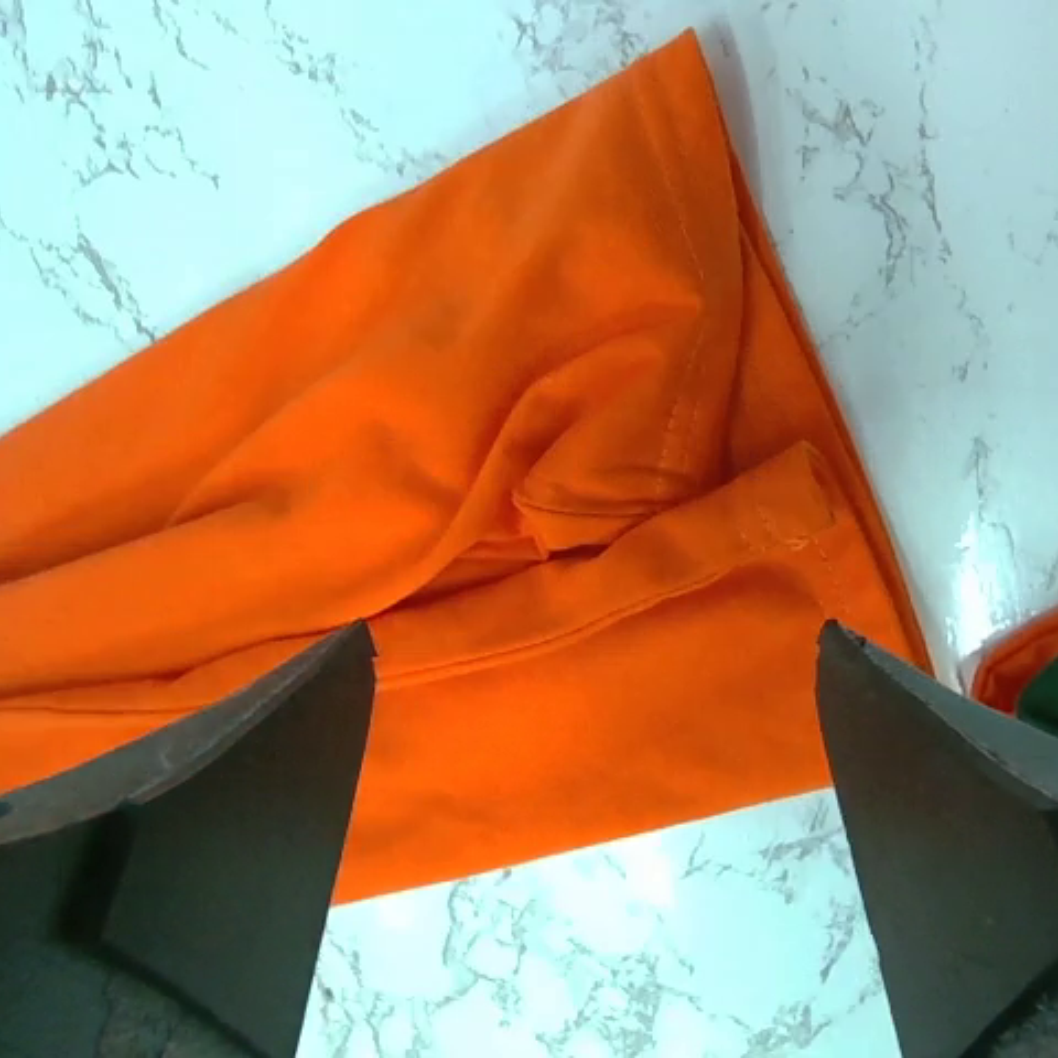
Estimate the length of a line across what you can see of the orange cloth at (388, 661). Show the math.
True span ~ 18.6 cm
Endpoints: (244, 291), (471, 872)
Span in pixels = sqrt((471 - 244)**2 + (872 - 291)**2) = 624 px
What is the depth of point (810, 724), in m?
0.229
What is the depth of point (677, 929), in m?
0.250
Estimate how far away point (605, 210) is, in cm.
20.3
